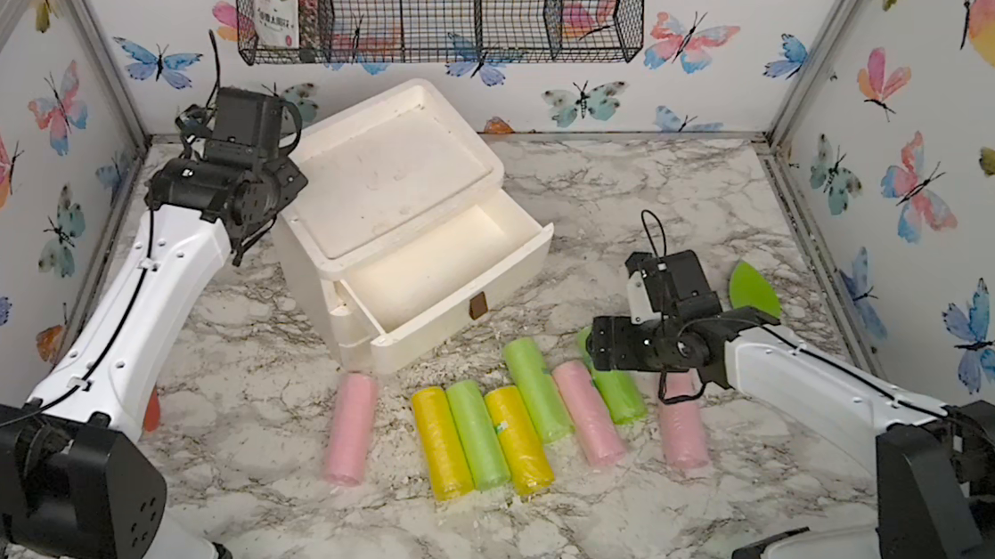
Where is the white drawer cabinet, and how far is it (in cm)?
(403, 216), 81.2 cm
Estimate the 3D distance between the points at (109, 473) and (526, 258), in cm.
50.6
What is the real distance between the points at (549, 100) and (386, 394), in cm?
60.3
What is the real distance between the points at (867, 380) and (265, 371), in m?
0.716
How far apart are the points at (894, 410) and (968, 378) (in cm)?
49.0
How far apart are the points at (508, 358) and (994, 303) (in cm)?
58.8
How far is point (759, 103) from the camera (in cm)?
120.0
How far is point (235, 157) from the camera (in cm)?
60.9
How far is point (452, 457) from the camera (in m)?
0.836
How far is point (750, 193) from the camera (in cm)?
115.3
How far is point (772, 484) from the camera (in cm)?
84.8
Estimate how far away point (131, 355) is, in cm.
45.8
